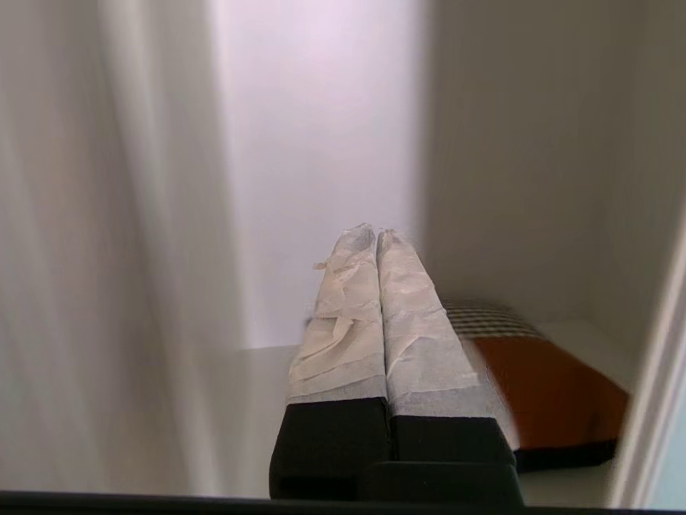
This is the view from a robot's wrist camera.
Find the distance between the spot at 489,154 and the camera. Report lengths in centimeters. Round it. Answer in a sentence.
Relative to the camera, the spot at 489,154 sits at a depth of 89 centimeters.
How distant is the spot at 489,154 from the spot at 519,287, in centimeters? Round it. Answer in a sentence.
The spot at 519,287 and the spot at 489,154 are 29 centimeters apart.
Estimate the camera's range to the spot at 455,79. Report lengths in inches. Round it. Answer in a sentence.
The spot at 455,79 sits 33 inches from the camera.
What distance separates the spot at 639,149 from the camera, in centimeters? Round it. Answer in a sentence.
The distance between the lens and the spot at 639,149 is 89 centimeters.
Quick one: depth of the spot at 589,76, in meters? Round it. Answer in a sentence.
The spot at 589,76 sits 0.86 meters from the camera.
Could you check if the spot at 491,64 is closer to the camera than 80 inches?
Yep
